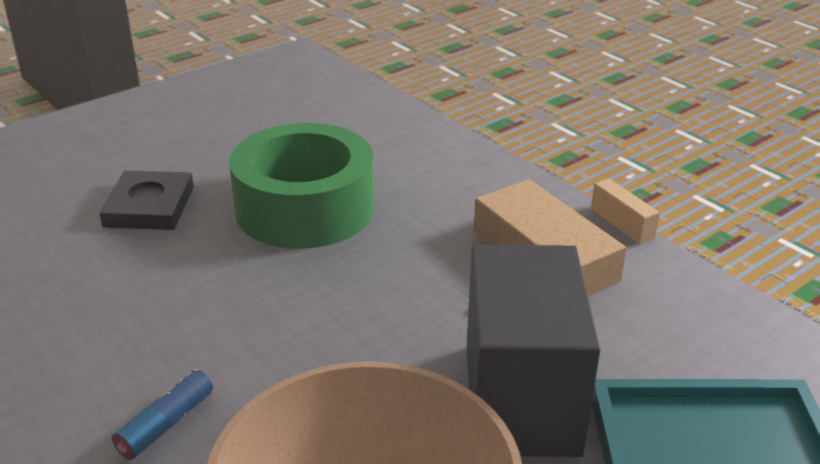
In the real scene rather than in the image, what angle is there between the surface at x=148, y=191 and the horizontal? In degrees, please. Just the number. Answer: 0
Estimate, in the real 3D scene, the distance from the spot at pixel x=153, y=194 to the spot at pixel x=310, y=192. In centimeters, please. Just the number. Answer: 14.9
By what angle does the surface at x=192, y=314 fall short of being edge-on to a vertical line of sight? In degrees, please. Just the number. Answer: 90
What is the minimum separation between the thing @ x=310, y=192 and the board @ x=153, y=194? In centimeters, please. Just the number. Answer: 4.1
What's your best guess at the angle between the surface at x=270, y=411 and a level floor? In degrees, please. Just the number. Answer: 60
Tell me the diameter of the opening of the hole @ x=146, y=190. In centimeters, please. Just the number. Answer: 2.8
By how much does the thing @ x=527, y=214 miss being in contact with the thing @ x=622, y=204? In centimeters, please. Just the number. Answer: 4.4
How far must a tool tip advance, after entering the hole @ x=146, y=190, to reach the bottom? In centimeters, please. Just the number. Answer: 0.4
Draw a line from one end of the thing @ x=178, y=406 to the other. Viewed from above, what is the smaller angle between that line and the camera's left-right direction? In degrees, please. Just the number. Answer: 57
